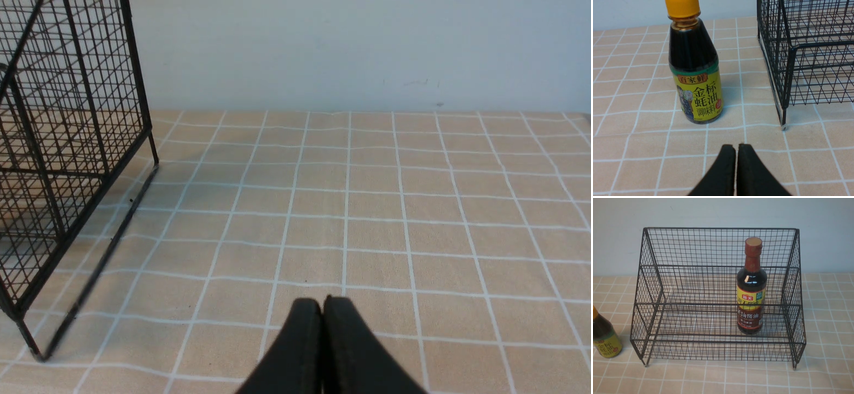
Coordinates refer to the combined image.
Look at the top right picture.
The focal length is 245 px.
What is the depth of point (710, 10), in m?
0.549
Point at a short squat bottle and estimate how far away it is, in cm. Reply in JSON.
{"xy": [695, 70], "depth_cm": 26.3}
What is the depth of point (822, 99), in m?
0.334
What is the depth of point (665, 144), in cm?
29.5
